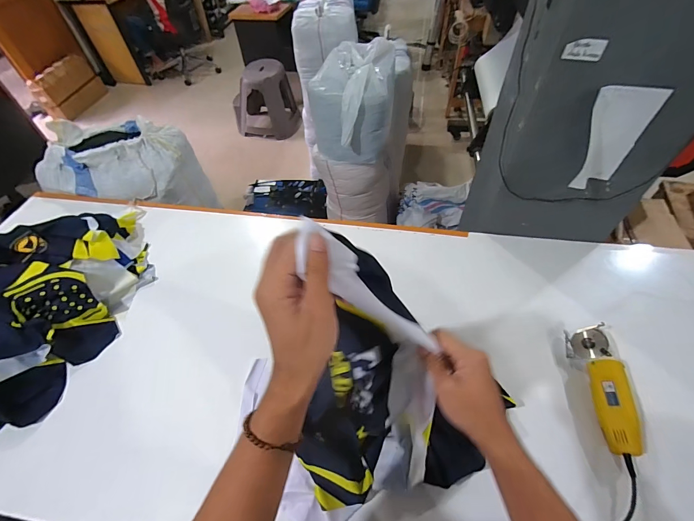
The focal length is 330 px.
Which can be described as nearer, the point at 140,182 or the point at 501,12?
the point at 140,182

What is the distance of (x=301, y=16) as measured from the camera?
61.99 inches

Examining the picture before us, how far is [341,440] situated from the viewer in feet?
2.034

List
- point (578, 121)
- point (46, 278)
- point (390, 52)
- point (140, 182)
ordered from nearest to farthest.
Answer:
1. point (578, 121)
2. point (46, 278)
3. point (140, 182)
4. point (390, 52)

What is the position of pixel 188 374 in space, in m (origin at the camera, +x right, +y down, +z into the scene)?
(-0.420, 0.300, 0.879)

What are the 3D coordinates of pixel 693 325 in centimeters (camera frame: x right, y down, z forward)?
(81.4, 15.2, 78.1)

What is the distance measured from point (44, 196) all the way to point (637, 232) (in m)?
1.963

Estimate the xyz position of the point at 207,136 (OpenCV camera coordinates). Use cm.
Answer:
(-108.7, -96.8, 259.1)

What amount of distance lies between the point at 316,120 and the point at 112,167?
0.742 meters

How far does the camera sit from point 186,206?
3.818 feet

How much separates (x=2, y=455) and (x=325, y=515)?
658 millimetres

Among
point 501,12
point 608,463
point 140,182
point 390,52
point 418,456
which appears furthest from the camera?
point 501,12

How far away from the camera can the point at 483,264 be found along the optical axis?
36.42 inches

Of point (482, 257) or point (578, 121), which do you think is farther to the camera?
point (482, 257)

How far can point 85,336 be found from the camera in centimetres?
77.5

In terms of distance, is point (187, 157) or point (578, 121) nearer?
point (578, 121)

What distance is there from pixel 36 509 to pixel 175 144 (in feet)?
3.204

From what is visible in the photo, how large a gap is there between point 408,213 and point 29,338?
1.477 meters

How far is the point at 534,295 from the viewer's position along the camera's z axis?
2.820 ft

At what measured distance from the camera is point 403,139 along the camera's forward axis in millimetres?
2166

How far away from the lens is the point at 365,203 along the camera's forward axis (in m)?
1.611

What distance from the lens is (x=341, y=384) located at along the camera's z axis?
0.471 meters

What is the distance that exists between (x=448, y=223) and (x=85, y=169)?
5.063ft
